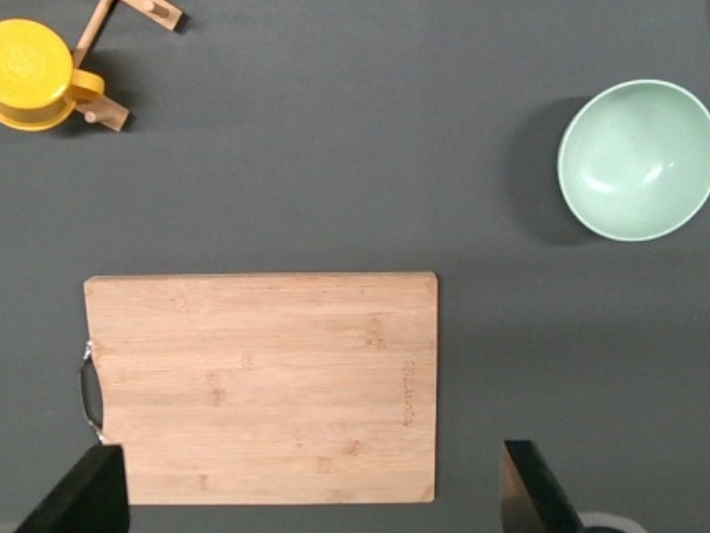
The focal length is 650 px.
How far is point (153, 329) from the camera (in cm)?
61.1
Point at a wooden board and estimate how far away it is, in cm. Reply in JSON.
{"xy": [279, 387], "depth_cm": 62.2}
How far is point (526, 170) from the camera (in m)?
0.588
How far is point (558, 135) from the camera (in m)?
0.581
